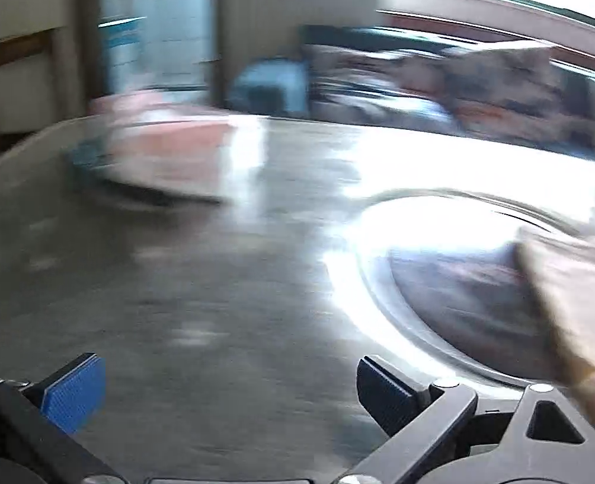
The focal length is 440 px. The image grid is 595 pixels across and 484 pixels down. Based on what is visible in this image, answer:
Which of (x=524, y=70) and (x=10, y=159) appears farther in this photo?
(x=524, y=70)

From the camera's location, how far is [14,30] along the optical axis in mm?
1851

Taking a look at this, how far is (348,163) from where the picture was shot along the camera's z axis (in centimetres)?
49.3

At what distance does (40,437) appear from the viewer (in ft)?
0.22

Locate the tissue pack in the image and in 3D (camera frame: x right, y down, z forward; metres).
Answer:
[164,156], at (-0.117, -0.077, 0.377)

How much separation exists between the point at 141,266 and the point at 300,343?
0.433ft

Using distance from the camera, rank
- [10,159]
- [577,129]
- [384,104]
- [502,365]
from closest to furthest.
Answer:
[502,365] → [10,159] → [384,104] → [577,129]

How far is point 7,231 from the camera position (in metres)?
0.33

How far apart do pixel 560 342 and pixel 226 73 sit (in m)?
2.04

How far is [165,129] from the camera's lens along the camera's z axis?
1.235 ft

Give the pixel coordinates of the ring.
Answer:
[425, 305]

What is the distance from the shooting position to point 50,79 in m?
1.98

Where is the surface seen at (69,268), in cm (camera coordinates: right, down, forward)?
(-16.8, 2.0, 29.6)

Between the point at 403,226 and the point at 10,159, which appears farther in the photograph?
the point at 10,159

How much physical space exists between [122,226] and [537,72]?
205.7 cm

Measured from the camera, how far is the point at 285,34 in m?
1.94

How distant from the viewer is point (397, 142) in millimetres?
569

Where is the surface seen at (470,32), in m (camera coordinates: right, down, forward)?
(1.016, -1.167, 2.166)

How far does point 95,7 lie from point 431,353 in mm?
2430
